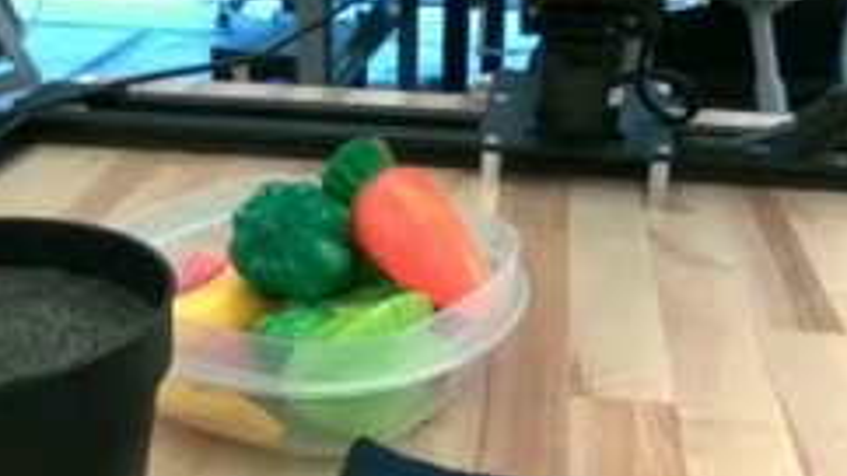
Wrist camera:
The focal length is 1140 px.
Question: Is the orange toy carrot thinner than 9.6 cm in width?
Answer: Yes.

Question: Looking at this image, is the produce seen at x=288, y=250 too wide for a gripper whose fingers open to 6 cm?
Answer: No.

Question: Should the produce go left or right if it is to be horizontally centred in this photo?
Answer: right

